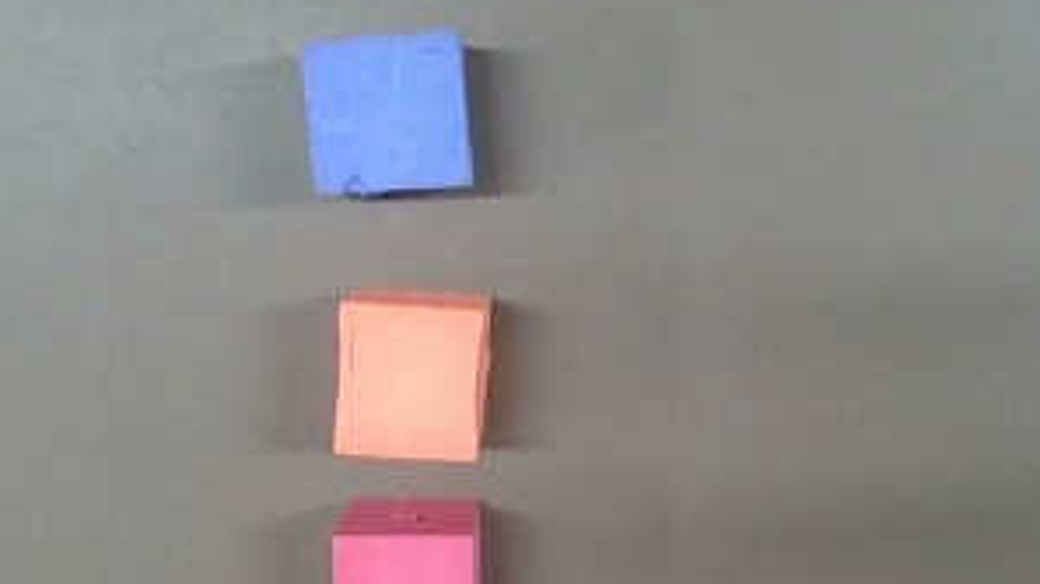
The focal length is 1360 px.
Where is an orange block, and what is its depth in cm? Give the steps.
Pixel: (414, 344)
Endpoints: (408, 456), (417, 292)
Apparent size = sqrt((417 - 408)^2 + (456 - 292)^2) = 164 px
Actual size ≈ 6.8 cm
Distance from the camera = focal length * actual size / apparent size = 1360 * 6.8 / 164 = 56.4 cm
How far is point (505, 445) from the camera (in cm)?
62.4
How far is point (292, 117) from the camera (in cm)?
58.8
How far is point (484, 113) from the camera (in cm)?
58.8
